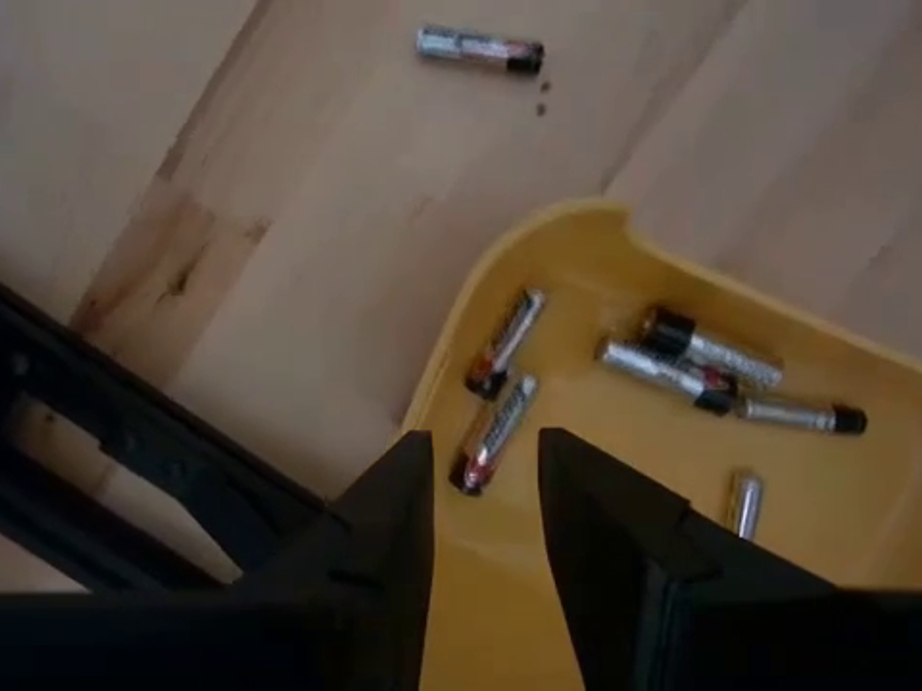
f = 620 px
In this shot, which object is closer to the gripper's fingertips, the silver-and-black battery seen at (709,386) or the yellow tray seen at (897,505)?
the silver-and-black battery
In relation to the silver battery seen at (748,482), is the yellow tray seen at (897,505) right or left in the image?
right
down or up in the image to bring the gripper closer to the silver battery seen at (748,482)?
down
